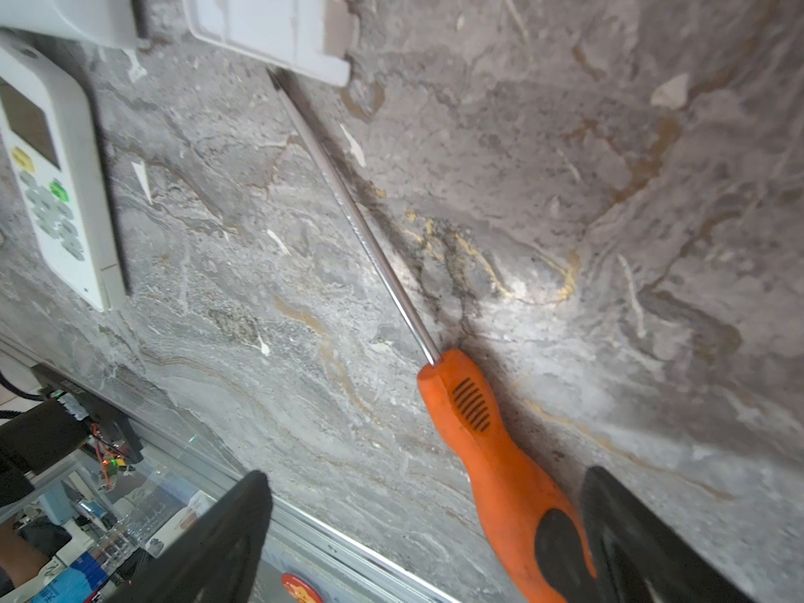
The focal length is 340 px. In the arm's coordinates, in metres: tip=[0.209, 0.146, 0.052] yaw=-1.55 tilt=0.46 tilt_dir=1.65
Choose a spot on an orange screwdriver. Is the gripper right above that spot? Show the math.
Orange screwdriver: pixel (490, 459)
Going straight down, the gripper lands at: (447, 433)
Gap right in the image ≈ 0.015 m
Gap up in the image ≈ -0.006 m
Image right, in the arm's axes = (cos(yaw), sin(yaw)) = (cos(-1.55), sin(-1.55)) = (0.021, -1.000)
Image up, in the arm's axes = (-sin(yaw), cos(yaw)) = (1.000, 0.021)
Move = gap right · image right + gap up · image up = 0.015 · (0.021, -1.000) + (-0.006) · (1.000, 0.021) = (-0.006, -0.015) m
Target = tip + move = (0.209, 0.146) + (-0.006, -0.015) = (0.203, 0.131) m
Length of the move = √((-0.006)² + (-0.015)²) = 0.016 m
Lined up (within 0.02 m)? 0.016 < 0.02, so yes
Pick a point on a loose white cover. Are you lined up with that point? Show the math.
Loose white cover: pixel (276, 25)
Going straight down, the gripper lands at: (447, 433)
Gap right in the image ≈ -0.063 m
Gap up in the image ≈ 0.107 m
Image right, in the arm's axes = (cos(yaw), sin(yaw)) = (cos(-1.55), sin(-1.55)) = (0.021, -1.000)
Image up, in the arm's axes = (-sin(yaw), cos(yaw)) = (1.000, 0.021)
Move = gap right · image right + gap up · image up = -0.063 · (0.021, -1.000) + 0.107 · (1.000, 0.021) = (0.106, 0.065) m
Target = tip + move = (0.209, 0.146) + (0.106, 0.065) = (0.315, 0.211) m
Length of the move = √(0.106² + 0.065²) = 0.124 m
Lined up (within 0.02 m)? 0.124 ≥ 0.02, so no
